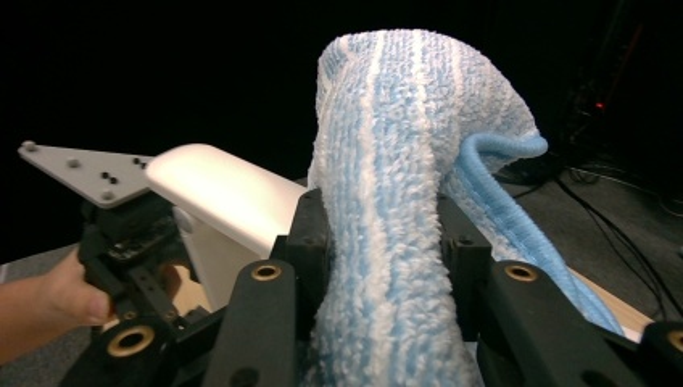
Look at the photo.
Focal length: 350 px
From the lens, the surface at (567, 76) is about one hundred forty-eight centimetres away.
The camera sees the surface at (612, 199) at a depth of one hundred sixty-eight centimetres.
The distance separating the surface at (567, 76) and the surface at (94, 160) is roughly one hundred seventy-five centimetres.
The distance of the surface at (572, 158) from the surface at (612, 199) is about thirty centimetres.
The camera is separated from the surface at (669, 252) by one hundred thirty-nine centimetres.
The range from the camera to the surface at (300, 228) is eight centimetres.
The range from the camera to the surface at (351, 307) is seven centimetres.
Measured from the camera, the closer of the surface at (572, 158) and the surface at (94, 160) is the surface at (94, 160).
